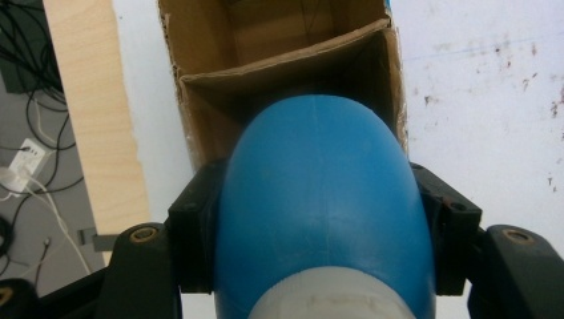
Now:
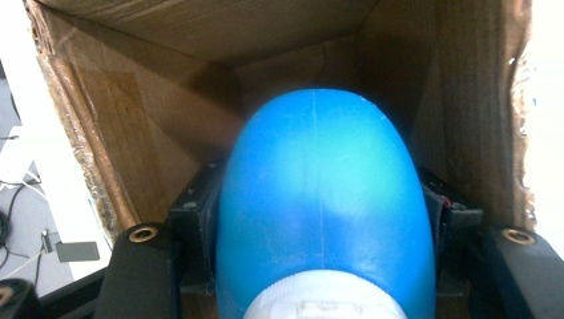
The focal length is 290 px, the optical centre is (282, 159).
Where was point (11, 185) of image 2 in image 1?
[18, 194]
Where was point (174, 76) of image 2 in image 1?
[221, 105]
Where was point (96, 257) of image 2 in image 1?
hidden
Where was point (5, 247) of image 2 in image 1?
[7, 255]
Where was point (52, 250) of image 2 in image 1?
[85, 242]
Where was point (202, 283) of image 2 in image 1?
on the gripper
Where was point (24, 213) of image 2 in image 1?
[28, 222]
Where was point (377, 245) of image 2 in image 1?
moved
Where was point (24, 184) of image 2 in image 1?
[31, 193]
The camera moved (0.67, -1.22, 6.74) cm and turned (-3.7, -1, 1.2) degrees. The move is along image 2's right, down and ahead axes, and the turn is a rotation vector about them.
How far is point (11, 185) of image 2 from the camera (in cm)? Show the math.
In image 1: (18, 194)
Lens distortion: small
Without the rotation = (18, 194) rotated by (3.7, 1, -1.2) degrees = (29, 180)
Shift in x = 29 - 11 = 18 px
Pixels from centre = 29 - 282 = -253 px
Depth = (focal length * move right - pixels from centre * move ahead) / shift = (290 * 0.67 - (-253) * 6.74) / 18 = (194.3 - (-1705.22)) / 18 = 1899.52 / 18 = 105.5 cm
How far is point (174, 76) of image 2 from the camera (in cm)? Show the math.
In image 1: (221, 105)
Lens distortion: small
Without the rotation = (221, 105) rotated by (3.7, 1, -1.2) degrees = (224, 87)
Shift in x = 224 - 174 = 50 px
Pixels from centre = 224 - 282 = -58 px
Depth = (focal length * move right - pixels from centre * move ahead) / shift = (290 * 0.67 - (-58) * 6.74) / 50 = (194.3 - (-390.92)) / 50 = 585.22 / 50 = 11.7 cm
